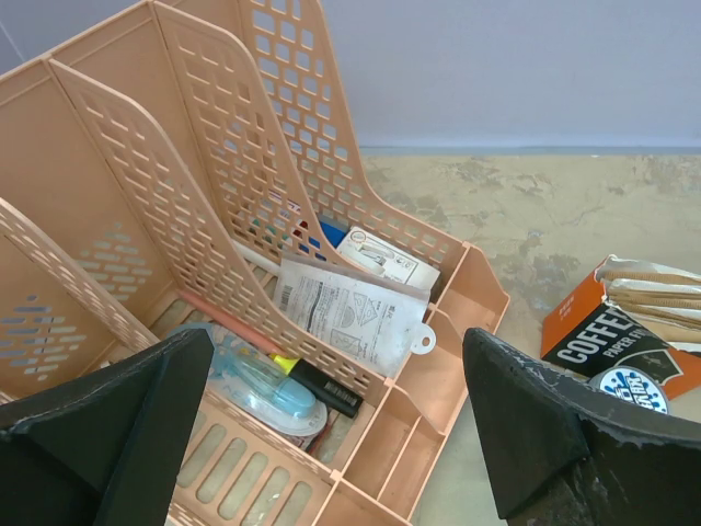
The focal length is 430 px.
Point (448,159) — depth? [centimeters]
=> 60.7 centimeters
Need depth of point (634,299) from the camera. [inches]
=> 14.6 inches
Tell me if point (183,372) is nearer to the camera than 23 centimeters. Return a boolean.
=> true
